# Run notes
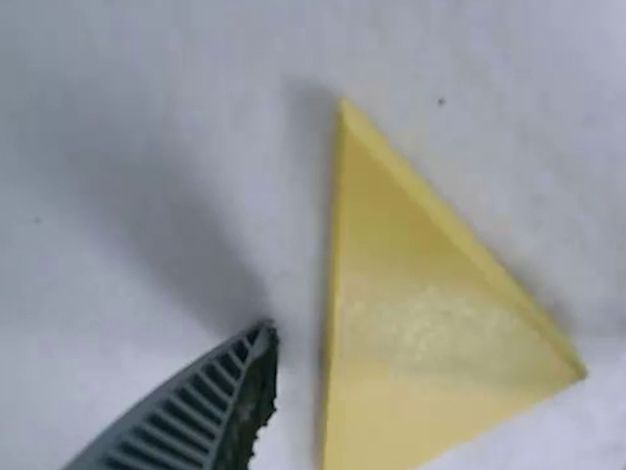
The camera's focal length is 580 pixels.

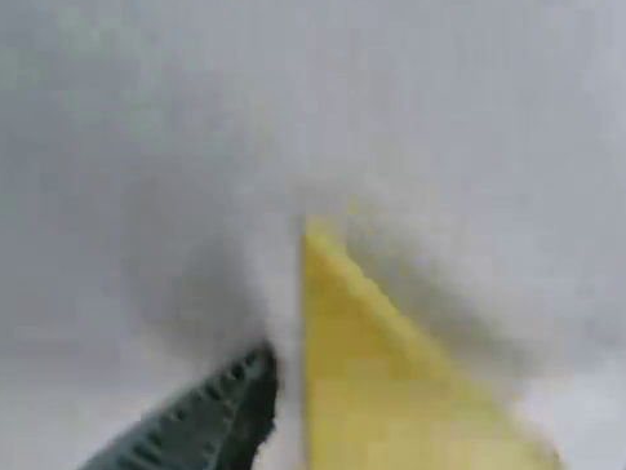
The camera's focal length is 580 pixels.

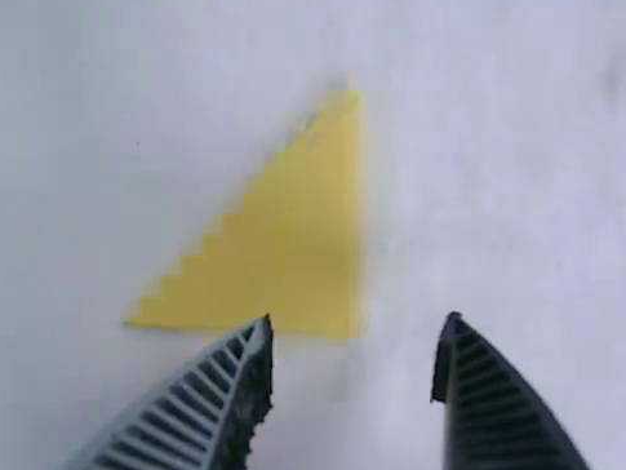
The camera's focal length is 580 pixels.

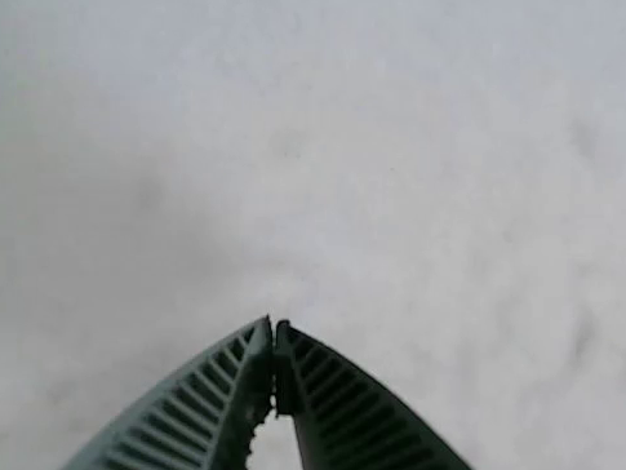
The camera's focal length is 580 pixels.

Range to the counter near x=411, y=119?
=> Approximately 6.1 inches
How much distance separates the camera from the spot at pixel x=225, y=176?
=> Approximately 6.0 inches
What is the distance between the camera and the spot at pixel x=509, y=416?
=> Approximately 6.2 inches
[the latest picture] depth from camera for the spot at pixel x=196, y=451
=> Approximately 3.6 inches
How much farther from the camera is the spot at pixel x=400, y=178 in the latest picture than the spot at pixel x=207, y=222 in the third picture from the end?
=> 2.0 inches
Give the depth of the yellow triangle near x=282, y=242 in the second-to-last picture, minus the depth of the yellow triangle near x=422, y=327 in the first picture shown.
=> 2.3 inches
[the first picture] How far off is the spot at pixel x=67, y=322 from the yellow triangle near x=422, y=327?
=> Approximately 2.7 inches
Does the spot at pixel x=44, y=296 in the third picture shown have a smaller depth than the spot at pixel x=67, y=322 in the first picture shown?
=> Nope
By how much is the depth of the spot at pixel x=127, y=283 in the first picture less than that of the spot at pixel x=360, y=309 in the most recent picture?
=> 1.8 inches
